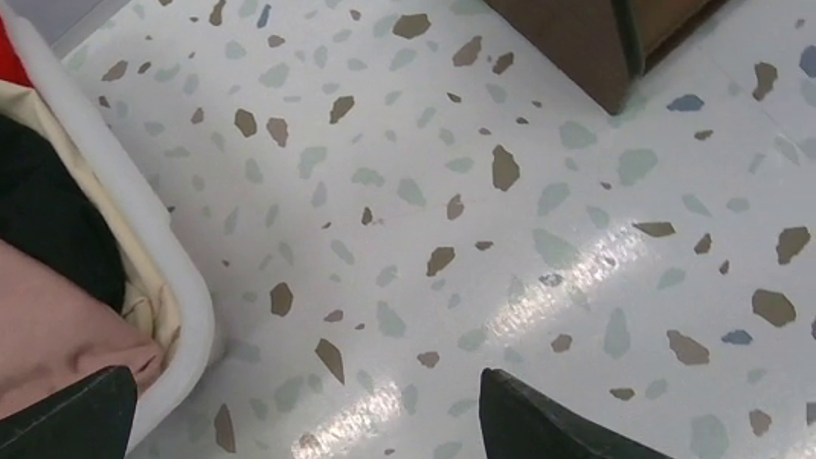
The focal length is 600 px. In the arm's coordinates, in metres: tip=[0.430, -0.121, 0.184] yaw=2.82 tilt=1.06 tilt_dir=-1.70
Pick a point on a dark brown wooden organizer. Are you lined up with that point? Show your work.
Dark brown wooden organizer: pixel (542, 2)
Spot straight below the gripper: (424, 387)
Gap right in the image ≈ 0.068 m
Gap up in the image ≈ 0.175 m
Image right, in the arm's axes = (cos(yaw), sin(yaw)) = (cos(2.82), sin(2.82)) = (-0.949, 0.316)
Image up, in the arm's axes = (-sin(yaw), cos(yaw)) = (-0.316, -0.949)
Move = gap right × image right + gap up × image up = 0.068 × (-0.949, 0.316) + 0.175 × (-0.316, -0.949) = (-0.120, -0.145) m
New position = tip + move = (0.430, -0.121) + (-0.120, -0.145) = (0.310, -0.266) m
Length of the move = √((-0.120)² + (-0.145)²) = 0.188 m
Lined up (within 0.02 m)? 0.188 ≥ 0.02, so no
